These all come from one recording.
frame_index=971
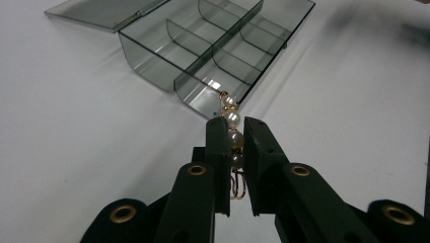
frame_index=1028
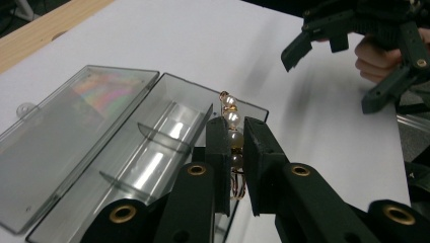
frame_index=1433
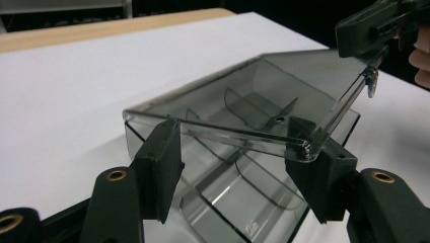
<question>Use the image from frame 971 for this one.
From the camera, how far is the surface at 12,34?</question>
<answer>The surface at 12,34 has a depth from the camera of 22.9 cm.</answer>
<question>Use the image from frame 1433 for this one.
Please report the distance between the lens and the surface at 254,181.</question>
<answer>Seen from the camera, the surface at 254,181 lies at a depth of 18.8 cm.</answer>
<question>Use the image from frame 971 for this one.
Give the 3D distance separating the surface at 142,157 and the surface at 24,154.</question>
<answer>The distance of the surface at 142,157 from the surface at 24,154 is about 8.9 cm.</answer>
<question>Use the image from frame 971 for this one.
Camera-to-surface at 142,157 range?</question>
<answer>The camera is separated from the surface at 142,157 by 18.1 cm.</answer>
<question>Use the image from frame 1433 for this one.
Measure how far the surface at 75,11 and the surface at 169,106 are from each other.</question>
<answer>A straight line from the surface at 75,11 to the surface at 169,106 would be 205.8 cm long.</answer>
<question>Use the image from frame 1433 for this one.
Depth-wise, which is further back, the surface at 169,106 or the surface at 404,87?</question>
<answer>Depth comparison of the surface at 169,106 and the surface at 404,87: the farther is the surface at 404,87.</answer>
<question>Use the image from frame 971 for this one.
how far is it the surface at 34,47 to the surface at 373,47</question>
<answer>The actual distance between the surface at 34,47 and the surface at 373,47 is close to 41.2 cm.</answer>
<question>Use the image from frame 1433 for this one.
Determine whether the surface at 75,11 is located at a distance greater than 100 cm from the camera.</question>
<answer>Yes</answer>
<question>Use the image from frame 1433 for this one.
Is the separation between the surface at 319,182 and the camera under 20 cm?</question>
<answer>Yes</answer>
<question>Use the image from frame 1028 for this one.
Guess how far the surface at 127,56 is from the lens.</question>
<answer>The surface at 127,56 appears at a camera distance of 32.2 cm.</answer>
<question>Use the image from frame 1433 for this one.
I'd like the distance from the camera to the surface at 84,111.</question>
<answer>The distance between the lens and the surface at 84,111 is 20.8 cm.</answer>
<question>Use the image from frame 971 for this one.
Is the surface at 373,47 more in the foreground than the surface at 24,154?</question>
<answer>No</answer>
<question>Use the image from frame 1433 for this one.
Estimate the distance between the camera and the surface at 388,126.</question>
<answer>The camera sees the surface at 388,126 at a depth of 30.1 cm.</answer>
